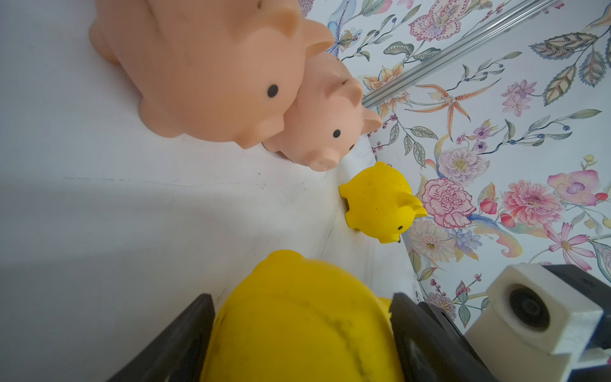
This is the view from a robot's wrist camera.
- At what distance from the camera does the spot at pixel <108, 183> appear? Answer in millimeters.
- Roughly 107 millimetres.
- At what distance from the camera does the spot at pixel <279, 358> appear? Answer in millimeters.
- Roughly 71 millimetres.
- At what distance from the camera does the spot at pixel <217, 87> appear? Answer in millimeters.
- Roughly 100 millimetres.
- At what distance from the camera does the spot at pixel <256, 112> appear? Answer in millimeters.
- Roughly 118 millimetres.
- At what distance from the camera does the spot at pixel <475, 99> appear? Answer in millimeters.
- Roughly 663 millimetres.
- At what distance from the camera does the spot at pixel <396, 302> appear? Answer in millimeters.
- Roughly 92 millimetres.
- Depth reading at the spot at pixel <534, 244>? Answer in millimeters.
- 574 millimetres, roughly.
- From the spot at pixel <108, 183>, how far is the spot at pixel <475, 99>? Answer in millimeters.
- 881 millimetres or so.
